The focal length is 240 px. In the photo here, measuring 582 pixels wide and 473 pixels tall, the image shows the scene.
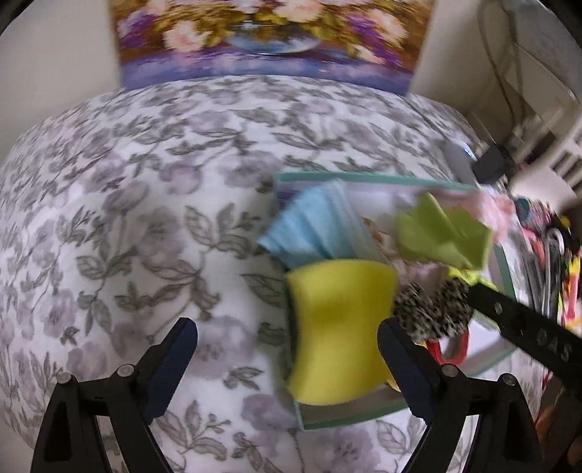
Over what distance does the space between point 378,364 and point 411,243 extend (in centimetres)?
11.6

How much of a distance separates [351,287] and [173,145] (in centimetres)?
28.8

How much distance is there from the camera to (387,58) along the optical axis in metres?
0.345

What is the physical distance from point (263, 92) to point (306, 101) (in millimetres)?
74

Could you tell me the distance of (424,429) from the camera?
160 millimetres

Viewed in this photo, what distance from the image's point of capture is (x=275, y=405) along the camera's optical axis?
0.169 metres

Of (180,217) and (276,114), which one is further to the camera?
(276,114)

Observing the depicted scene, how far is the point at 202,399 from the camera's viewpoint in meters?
0.163

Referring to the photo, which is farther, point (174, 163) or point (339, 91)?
point (339, 91)

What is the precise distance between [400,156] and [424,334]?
0.829 ft

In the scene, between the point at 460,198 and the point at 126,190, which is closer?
the point at 126,190

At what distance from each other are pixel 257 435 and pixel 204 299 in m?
0.134

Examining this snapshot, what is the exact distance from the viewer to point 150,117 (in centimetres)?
31.4

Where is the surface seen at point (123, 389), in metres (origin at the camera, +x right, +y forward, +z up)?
(-0.056, 0.053, -0.049)

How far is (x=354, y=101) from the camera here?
0.367 m

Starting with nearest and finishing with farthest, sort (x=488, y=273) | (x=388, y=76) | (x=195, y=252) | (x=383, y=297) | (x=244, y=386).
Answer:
(x=383, y=297) → (x=244, y=386) → (x=195, y=252) → (x=488, y=273) → (x=388, y=76)

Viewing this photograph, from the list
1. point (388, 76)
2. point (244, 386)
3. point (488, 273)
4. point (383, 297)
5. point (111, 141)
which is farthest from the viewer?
point (388, 76)

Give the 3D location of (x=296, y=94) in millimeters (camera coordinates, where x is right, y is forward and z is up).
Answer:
(11, 358, 242)

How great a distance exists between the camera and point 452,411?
0.044 m

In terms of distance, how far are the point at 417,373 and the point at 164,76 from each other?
21.94 inches

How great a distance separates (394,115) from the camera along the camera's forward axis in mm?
366

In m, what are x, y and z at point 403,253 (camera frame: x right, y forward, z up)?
(0.103, 0.205, -0.014)

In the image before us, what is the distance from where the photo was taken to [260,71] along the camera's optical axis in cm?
37.9
